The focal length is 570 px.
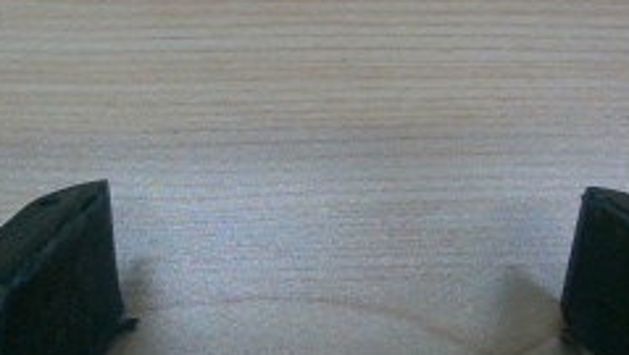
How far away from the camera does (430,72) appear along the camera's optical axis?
127 millimetres

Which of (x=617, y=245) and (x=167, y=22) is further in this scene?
(x=167, y=22)

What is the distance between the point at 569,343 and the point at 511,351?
1.0 cm

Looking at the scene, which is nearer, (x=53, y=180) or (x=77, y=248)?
(x=77, y=248)

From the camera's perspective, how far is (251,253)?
105mm

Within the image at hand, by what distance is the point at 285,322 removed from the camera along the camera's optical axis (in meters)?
0.099

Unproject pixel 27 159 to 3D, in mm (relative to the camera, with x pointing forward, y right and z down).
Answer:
(113, -58, -4)

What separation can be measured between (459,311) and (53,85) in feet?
0.312

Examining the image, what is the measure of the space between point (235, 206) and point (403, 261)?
3.3 centimetres

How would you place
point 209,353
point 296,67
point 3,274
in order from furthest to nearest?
1. point 296,67
2. point 209,353
3. point 3,274

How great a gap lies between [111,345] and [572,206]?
0.089m

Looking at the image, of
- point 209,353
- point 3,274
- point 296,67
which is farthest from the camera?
point 296,67

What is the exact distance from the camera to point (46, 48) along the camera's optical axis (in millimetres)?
127

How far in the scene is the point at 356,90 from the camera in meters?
0.124

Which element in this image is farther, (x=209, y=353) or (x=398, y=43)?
(x=398, y=43)

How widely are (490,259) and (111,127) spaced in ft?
0.260

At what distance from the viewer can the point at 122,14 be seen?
13.2 cm

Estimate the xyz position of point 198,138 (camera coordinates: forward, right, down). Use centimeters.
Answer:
(11.7, -2.4, -0.8)

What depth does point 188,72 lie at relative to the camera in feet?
0.409

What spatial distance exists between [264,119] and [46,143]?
4.5 centimetres

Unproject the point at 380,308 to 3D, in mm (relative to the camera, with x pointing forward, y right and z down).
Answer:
(101, 11, 23)

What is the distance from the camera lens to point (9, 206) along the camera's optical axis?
0.352 ft

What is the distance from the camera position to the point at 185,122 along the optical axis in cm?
11.8
